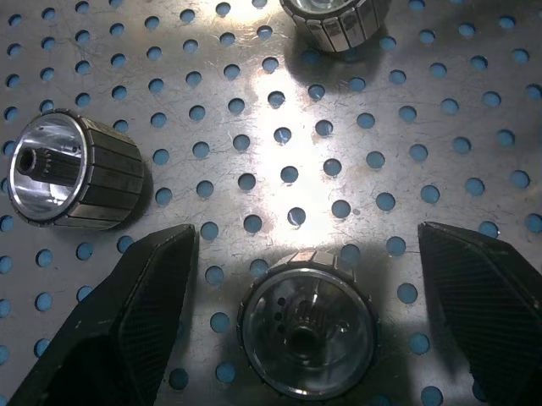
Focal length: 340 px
Question: At what distance from the camera does the roller at (306,325) appear?
Answer: 8.2 centimeters

Question: How wide is the roller at (306,325) from the gripper's point of view?
Answer: 3.3 centimeters

